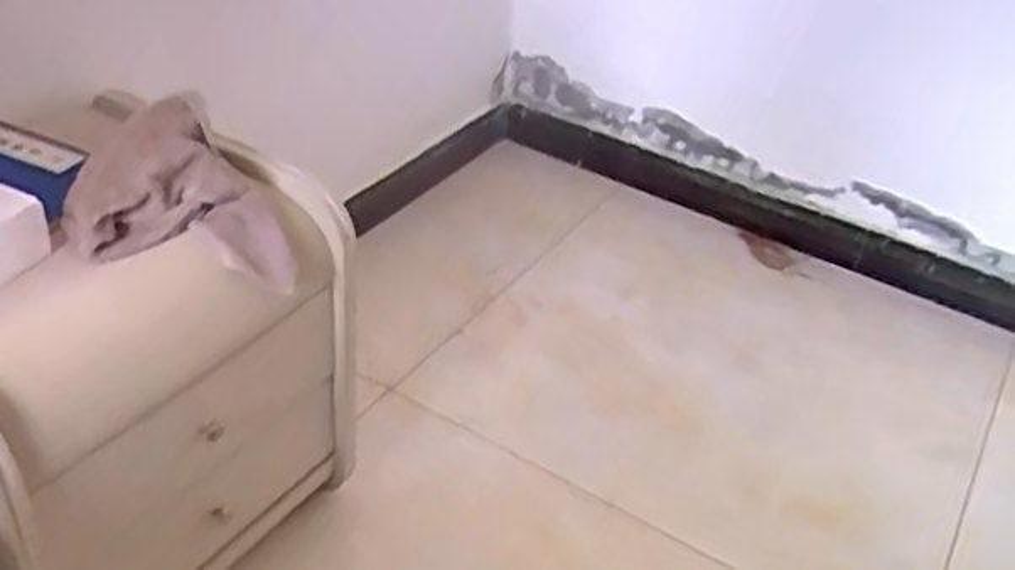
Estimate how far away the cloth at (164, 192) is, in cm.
95.5
